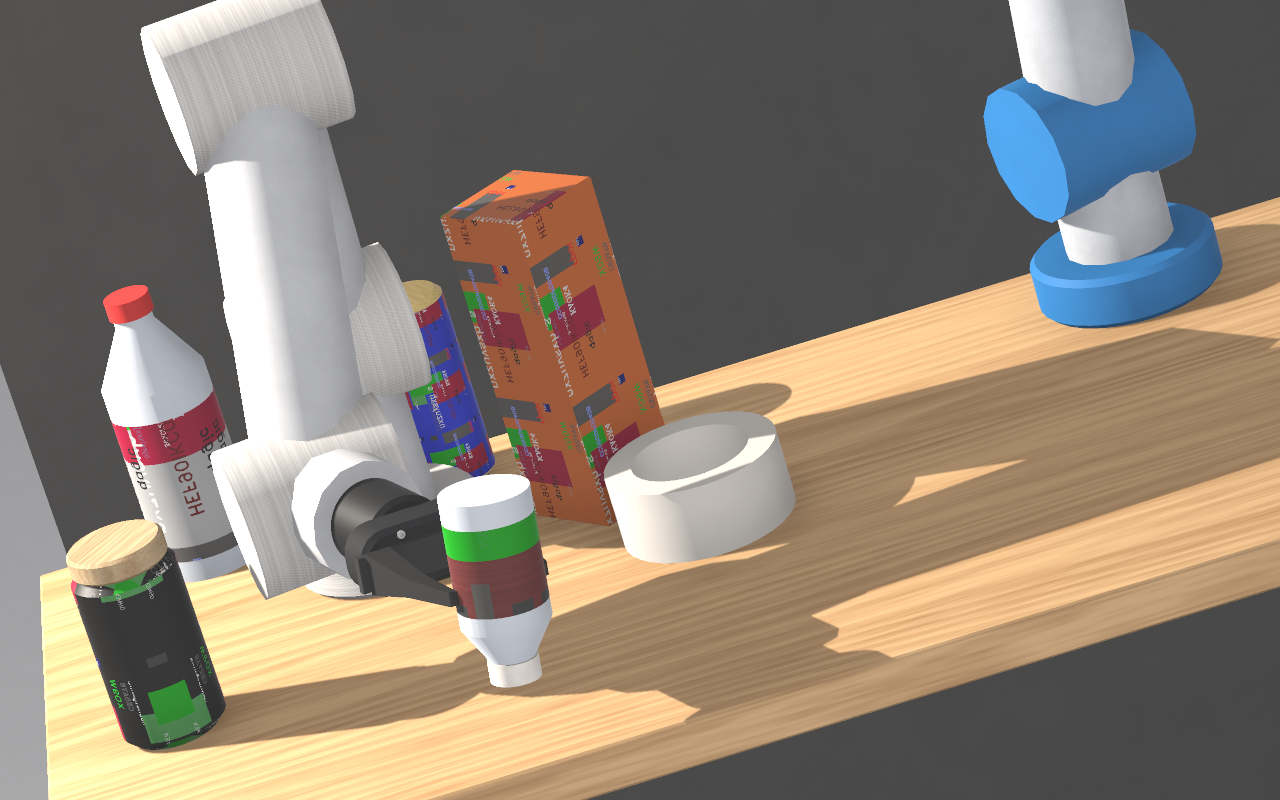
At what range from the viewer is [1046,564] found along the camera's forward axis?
321.1cm

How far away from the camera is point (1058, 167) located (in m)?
3.46

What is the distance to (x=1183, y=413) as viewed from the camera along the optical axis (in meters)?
3.35

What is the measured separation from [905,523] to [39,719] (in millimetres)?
2019

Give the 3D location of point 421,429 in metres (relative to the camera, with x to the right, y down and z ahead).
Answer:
(-0.142, 0.019, 3.536)

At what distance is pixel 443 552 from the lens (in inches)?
124.22

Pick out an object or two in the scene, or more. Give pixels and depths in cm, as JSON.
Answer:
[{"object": "jar", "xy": [145, 635], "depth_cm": 327.9}]

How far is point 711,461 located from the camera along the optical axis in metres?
3.43

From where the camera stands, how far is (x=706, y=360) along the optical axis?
394.4 cm

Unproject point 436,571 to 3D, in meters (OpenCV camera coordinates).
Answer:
(-0.118, 0.100, 3.162)

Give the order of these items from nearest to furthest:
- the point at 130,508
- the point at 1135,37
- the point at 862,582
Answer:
the point at 862,582, the point at 1135,37, the point at 130,508

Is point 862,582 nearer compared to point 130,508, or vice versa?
point 862,582

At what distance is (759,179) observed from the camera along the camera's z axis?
12.790 feet

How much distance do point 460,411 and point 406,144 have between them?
1.235 ft

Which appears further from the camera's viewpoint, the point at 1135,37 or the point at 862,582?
the point at 1135,37

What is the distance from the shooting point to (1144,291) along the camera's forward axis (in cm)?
348.9

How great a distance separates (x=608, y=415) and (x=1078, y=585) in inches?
15.22

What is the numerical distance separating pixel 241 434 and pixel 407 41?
317mm
